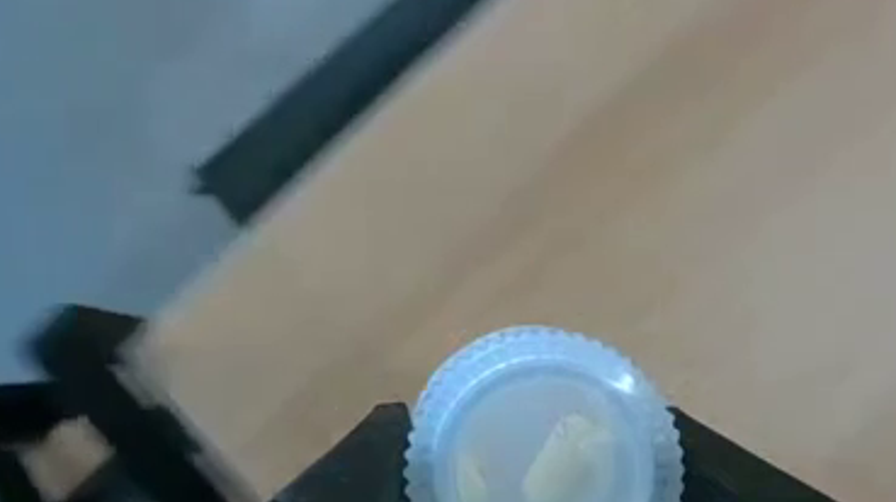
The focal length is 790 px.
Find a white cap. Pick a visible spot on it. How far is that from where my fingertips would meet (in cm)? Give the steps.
Where the fingertips would meet: pixel (544, 446), depth ≈ 11.0 cm
White cap: pixel (545, 452), depth ≈ 8.6 cm
Ahead = object depth - fingertip depth = 8.6 - 11.0 = -2.4 cm
Right of the fingertips ≈ -0.2 cm
Down from the fingertips ≈ -0.3 cm
Distance = √(ahead² + right² + down²) = √((-2.4)² + (-0.2)² + (-0.3)²) = 2.4 cm
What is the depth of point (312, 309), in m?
0.165
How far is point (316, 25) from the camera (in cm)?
112.5
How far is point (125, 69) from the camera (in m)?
1.132
